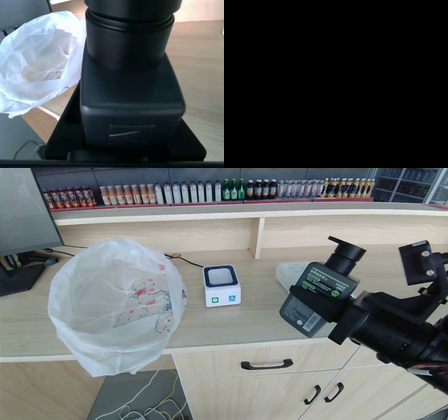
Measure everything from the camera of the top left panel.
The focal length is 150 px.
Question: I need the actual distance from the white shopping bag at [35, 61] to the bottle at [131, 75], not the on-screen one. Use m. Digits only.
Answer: 0.528

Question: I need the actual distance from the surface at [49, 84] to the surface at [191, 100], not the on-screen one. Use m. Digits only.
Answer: 0.355

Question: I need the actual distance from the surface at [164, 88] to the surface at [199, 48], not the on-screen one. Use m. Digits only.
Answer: 0.372

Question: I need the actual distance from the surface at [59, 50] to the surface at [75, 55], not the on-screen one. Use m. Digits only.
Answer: 0.232

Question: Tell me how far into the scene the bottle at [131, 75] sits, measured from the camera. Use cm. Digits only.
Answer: 6.4

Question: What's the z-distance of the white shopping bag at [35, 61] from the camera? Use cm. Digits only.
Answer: 51.1

